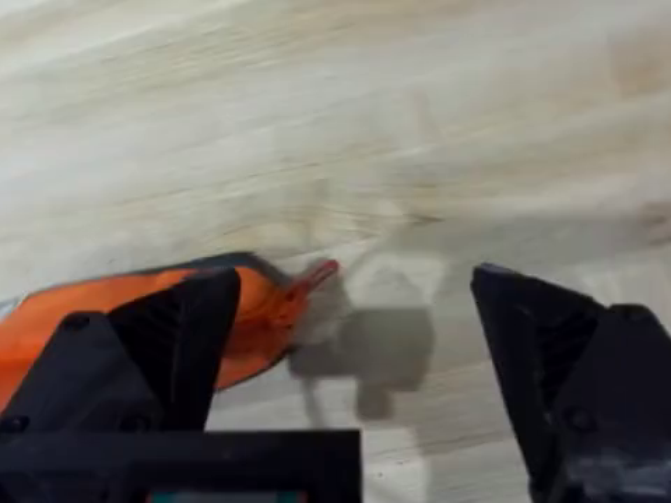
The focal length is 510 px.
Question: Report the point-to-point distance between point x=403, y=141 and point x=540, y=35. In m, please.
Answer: 0.111

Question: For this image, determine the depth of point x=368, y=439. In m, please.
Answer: 0.315

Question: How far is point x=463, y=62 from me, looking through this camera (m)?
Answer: 0.329

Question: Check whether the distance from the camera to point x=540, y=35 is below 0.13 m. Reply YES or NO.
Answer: NO.

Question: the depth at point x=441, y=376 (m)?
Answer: 0.312

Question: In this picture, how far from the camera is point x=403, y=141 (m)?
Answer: 0.330

